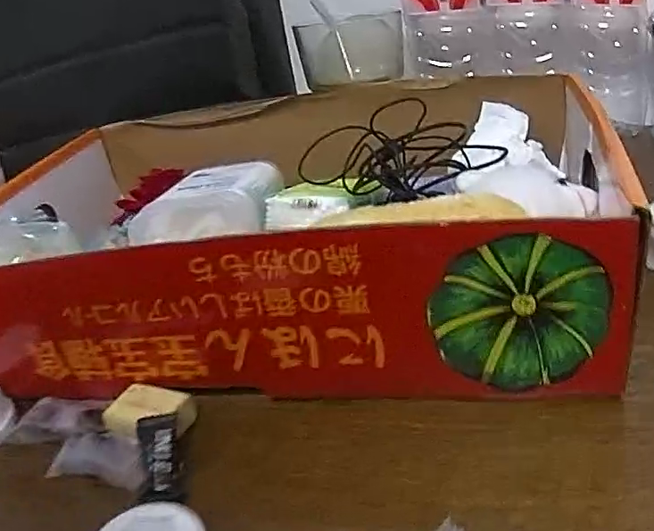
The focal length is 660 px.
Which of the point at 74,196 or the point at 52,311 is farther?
the point at 74,196

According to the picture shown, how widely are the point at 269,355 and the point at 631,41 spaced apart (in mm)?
383

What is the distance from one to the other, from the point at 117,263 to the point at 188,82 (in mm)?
294

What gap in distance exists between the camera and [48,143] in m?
0.543

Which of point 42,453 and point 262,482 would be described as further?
point 42,453

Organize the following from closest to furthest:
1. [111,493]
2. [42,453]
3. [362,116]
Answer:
[111,493]
[42,453]
[362,116]

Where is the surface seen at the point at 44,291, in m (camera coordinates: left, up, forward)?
(0.110, -0.006, 0.244)

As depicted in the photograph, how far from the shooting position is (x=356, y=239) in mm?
205

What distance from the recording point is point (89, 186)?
0.447 metres

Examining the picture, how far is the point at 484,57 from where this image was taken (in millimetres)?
484

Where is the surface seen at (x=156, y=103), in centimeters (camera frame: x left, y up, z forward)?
(13.3, 13.1, 50.3)

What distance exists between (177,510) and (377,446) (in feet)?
0.230

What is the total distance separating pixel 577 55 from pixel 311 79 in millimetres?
208

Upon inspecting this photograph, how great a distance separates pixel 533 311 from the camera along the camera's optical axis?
0.203 m

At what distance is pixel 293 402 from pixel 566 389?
0.328ft

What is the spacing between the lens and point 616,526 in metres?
0.167

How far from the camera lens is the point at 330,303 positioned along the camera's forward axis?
21.9cm

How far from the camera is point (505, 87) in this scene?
1.270ft

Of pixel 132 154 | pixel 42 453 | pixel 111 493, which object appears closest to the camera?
pixel 111 493

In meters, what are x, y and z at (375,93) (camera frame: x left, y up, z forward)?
(-0.028, 0.109, 0.408)

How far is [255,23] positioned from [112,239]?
23.5 cm

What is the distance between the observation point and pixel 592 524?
170 mm

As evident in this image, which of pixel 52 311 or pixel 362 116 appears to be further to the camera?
pixel 362 116
